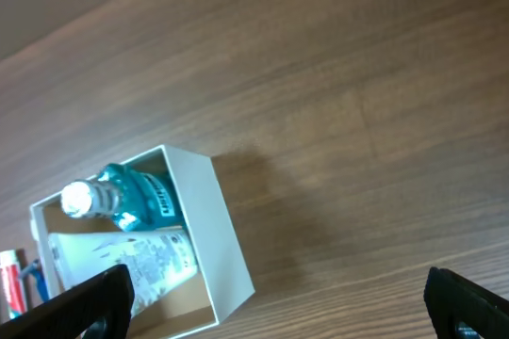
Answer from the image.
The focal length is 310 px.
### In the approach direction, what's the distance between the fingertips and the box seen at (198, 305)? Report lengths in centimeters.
21.2 centimeters

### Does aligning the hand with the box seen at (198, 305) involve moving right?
no

